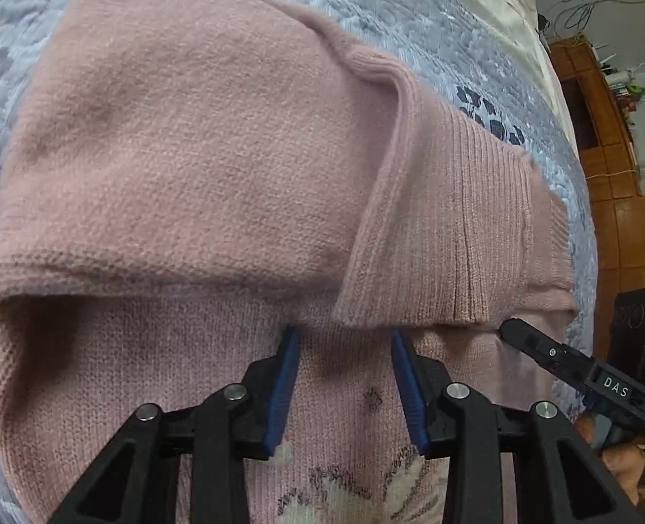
<question>Camera-to-spot at column 469, row 263 range? Answer in a sentence.</question>
<answer>The spot at column 469, row 263 lies at roughly 153 mm from the camera.</answer>
<question>Camera-to-spot at column 217, row 255 range? Answer in a sentence.</question>
<answer>The spot at column 217, row 255 lies at roughly 85 mm from the camera.</answer>
<question>Camera-to-spot at column 585, row 346 range? Answer in a sentence.</question>
<answer>The spot at column 585, row 346 lies at roughly 421 mm from the camera.</answer>
<question>Camera-to-spot at column 527, row 392 range? Answer in a sentence.</question>
<answer>The spot at column 527, row 392 lies at roughly 217 mm from the camera.</answer>
